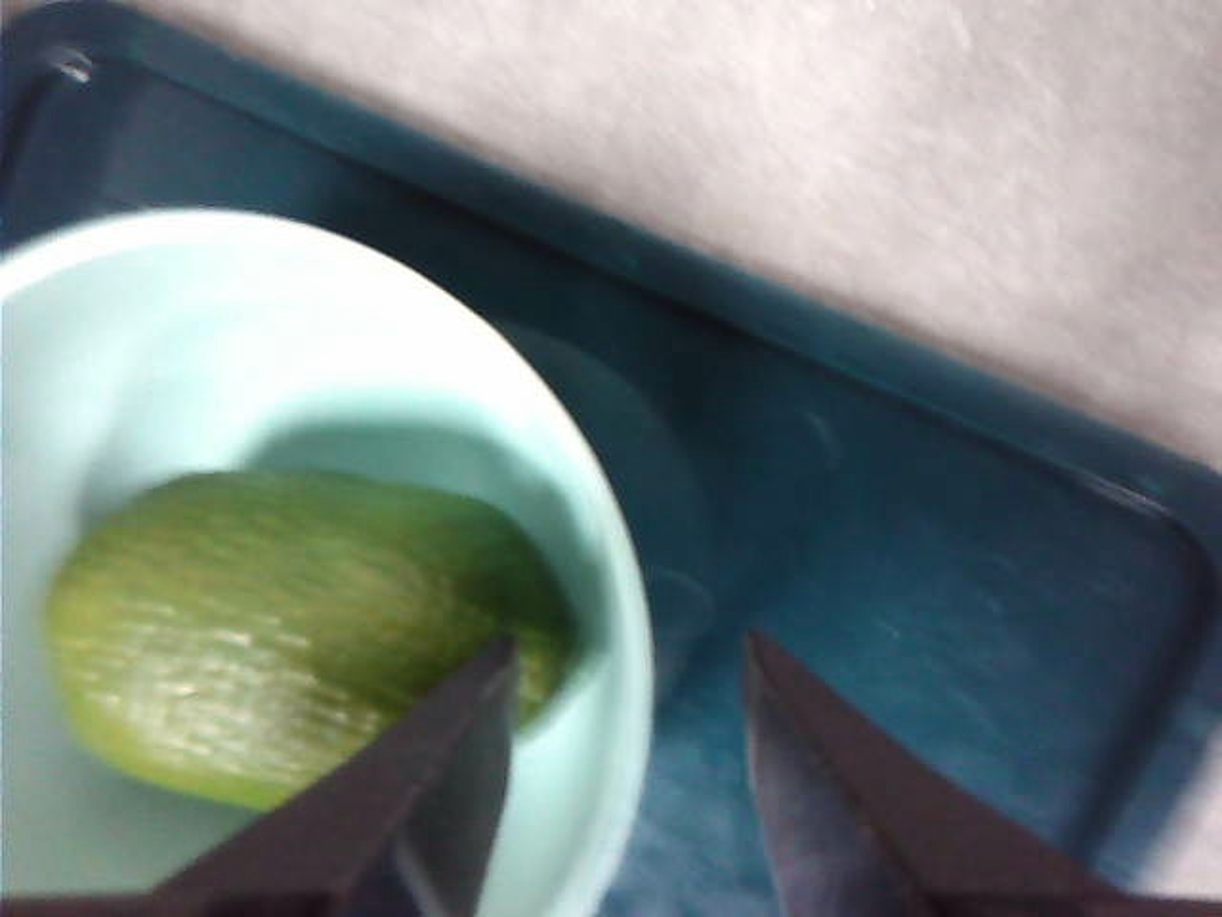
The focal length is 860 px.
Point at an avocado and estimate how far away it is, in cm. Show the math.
Position in the image: (270, 642)
Edge pixels: (60, 699), (528, 539)
Span in pixels = sqrt((528 - 60)^2 + (699 - 539)^2) = 495 px
Real span ≈ 6.9 cm
Depth = focal length * real span / span in pixels = 860 * 6.9 / 495 = 12.0 cm
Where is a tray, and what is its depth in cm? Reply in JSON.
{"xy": [917, 554], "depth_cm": 15.6}
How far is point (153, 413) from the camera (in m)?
0.150
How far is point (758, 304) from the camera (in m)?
0.156
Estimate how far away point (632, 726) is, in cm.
11.1
